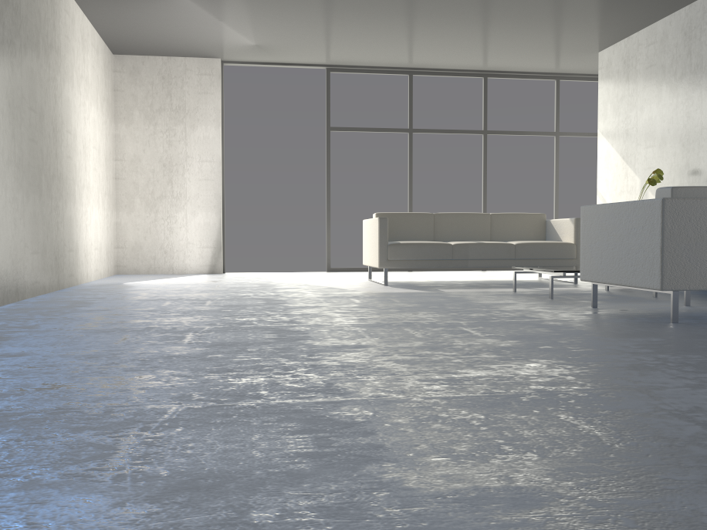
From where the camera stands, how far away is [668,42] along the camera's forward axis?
648 centimetres

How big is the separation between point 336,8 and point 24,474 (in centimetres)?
573

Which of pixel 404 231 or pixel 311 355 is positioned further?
pixel 404 231

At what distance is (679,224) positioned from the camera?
3234mm

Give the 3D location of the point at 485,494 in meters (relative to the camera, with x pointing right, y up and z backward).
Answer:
(0.21, -0.36, -1.08)

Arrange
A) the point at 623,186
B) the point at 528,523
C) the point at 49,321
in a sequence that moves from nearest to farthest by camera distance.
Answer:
1. the point at 528,523
2. the point at 49,321
3. the point at 623,186

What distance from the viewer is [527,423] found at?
149 centimetres

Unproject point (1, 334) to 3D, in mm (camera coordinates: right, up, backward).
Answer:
(-1494, -295, -2887)

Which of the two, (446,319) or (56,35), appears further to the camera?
(56,35)

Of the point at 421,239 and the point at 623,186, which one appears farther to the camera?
the point at 623,186

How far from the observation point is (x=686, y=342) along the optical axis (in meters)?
2.65

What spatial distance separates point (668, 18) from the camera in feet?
21.2

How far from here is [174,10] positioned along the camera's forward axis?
20.5 feet

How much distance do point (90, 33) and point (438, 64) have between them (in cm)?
393

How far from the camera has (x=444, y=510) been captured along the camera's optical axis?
1013 mm

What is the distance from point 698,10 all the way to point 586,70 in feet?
8.29

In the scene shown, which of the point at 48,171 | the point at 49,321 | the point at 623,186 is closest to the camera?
the point at 49,321

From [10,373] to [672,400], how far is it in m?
1.85

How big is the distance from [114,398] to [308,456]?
0.69m

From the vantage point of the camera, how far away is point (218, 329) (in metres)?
3.03

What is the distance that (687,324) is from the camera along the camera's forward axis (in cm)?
322

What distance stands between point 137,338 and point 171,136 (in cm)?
552

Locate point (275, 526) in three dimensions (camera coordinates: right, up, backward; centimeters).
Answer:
(-11, -36, -95)
